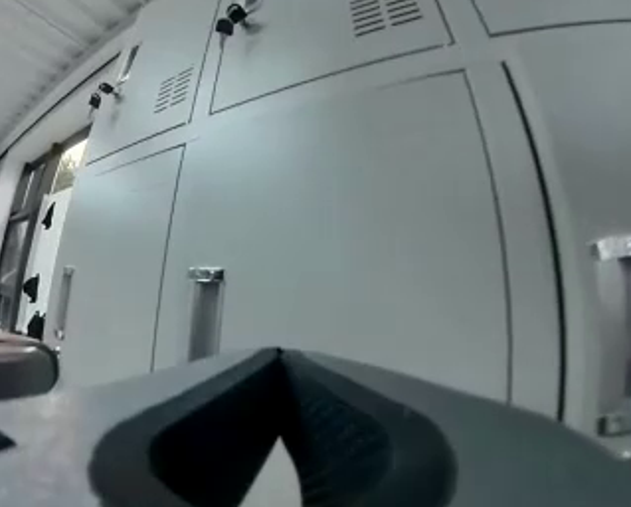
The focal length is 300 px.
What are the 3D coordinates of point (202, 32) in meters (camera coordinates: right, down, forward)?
(-0.164, -0.322, 0.348)

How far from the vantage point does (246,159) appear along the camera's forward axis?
0.858 ft

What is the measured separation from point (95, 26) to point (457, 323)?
7.886ft

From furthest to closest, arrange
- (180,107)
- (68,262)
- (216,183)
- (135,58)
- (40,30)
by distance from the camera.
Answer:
1. (40,30)
2. (135,58)
3. (68,262)
4. (180,107)
5. (216,183)

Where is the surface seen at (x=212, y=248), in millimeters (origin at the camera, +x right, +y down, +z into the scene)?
(-91, -3, 257)

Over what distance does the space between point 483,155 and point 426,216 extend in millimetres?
58

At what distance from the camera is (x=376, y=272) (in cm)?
19.9

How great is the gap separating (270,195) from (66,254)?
366mm

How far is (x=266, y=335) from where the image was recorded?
22.2cm

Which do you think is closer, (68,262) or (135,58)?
(68,262)

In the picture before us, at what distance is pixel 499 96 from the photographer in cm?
18.2

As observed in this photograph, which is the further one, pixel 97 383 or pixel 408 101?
pixel 97 383

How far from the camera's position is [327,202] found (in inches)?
8.74

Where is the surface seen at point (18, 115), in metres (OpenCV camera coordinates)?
(-2.952, -1.270, 1.954)

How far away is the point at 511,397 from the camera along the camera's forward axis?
155mm

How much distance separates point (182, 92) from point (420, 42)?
292mm

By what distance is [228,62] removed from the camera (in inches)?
12.02

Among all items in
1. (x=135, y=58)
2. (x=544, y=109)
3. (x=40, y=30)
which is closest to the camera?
(x=544, y=109)

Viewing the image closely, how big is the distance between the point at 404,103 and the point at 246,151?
0.483ft

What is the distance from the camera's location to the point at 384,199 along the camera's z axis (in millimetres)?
205

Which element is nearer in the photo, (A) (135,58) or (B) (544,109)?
(B) (544,109)

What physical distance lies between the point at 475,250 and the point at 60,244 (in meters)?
0.547

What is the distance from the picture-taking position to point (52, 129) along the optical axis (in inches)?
76.21
